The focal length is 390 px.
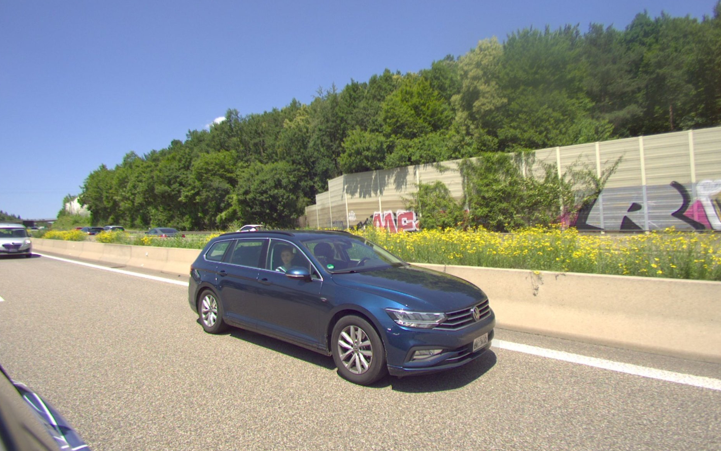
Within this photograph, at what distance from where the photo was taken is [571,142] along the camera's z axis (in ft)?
76.5

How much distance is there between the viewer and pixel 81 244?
2369 centimetres

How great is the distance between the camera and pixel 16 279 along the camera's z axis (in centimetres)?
1222

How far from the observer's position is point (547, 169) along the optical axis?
77.5 ft

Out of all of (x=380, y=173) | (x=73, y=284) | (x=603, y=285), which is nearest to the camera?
(x=603, y=285)

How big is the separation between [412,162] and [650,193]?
48.8ft

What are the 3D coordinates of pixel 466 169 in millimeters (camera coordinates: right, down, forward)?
(7457, -3796, 27092)

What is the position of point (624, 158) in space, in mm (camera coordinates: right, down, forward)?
(14312, -3525, 21139)

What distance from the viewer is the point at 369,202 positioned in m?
33.4

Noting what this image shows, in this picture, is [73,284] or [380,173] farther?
[380,173]

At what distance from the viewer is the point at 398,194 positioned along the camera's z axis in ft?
102

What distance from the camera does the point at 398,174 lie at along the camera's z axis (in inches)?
1231

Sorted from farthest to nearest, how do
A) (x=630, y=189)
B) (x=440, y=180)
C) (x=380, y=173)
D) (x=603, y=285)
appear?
(x=380, y=173), (x=440, y=180), (x=630, y=189), (x=603, y=285)

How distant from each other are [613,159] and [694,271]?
63.8 feet

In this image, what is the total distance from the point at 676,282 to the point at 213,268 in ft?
19.0

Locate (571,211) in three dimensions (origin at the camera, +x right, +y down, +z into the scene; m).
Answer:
(12.37, -0.80, 22.83)

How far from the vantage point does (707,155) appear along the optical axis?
1906 centimetres

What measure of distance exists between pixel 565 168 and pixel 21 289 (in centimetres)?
2517

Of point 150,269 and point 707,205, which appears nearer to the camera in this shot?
point 150,269

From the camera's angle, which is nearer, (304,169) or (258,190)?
(258,190)

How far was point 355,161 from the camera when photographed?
3354 cm

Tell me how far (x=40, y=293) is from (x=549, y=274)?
1117 cm

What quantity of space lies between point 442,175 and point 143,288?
73.8ft
